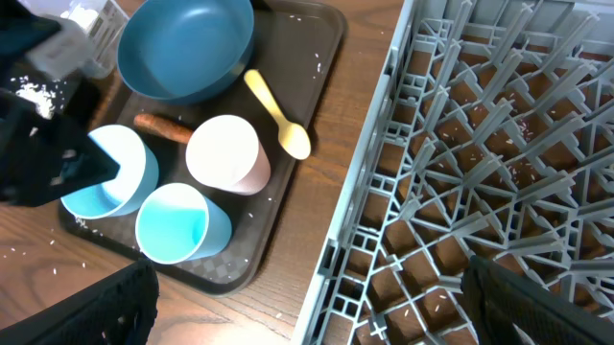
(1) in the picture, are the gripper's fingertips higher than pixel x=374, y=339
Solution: yes
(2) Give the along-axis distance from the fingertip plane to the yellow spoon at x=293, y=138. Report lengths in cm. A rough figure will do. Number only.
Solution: 28
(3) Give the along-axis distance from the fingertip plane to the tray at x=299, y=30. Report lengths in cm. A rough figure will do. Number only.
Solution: 42
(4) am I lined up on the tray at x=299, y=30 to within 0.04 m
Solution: no
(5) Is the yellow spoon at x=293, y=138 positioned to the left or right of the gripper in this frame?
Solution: left
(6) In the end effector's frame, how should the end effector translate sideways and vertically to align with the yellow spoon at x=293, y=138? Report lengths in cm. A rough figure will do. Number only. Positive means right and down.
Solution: -2, 5
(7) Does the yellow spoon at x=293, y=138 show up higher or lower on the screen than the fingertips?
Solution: higher
